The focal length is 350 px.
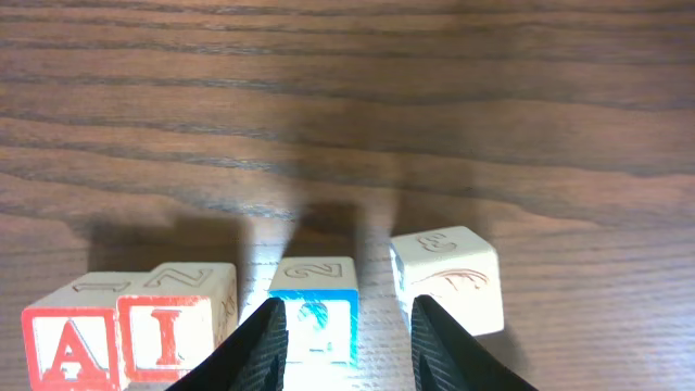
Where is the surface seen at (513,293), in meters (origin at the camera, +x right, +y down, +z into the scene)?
(0.070, 0.042, 0.146)

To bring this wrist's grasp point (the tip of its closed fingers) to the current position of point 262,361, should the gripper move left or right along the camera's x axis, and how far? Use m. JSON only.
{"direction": "left", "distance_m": 0.017}

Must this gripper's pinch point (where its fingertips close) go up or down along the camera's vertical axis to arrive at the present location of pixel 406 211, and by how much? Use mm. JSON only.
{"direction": "up", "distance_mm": 28}

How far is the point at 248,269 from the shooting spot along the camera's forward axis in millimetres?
141

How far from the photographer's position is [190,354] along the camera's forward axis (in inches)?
4.46

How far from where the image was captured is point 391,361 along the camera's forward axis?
0.491 feet

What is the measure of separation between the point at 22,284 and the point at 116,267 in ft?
0.125

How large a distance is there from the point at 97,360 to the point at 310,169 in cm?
9.5

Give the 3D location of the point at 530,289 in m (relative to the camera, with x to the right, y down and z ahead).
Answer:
(0.078, 0.040, 0.146)

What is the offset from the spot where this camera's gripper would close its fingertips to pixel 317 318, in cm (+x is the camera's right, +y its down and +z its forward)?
(-0.8, 0.5, 1.8)

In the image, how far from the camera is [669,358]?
0.504ft

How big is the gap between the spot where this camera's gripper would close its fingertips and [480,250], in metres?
0.050

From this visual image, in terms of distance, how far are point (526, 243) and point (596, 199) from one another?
0.033m

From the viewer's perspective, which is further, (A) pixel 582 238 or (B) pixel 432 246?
(A) pixel 582 238

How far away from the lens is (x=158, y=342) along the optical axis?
11.2 cm

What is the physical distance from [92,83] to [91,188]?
39 millimetres

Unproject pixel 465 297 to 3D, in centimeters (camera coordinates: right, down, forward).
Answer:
(3.9, 3.3, 11.4)

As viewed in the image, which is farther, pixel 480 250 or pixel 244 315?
pixel 244 315

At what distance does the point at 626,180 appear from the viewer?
0.460ft

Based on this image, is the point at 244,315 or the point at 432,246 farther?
the point at 244,315

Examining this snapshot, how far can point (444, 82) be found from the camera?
13.2 centimetres

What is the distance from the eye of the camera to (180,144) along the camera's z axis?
0.435 ft

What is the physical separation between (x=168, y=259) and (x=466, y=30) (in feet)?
0.472

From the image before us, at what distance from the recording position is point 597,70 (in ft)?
0.436

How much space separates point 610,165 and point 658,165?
2.0 centimetres
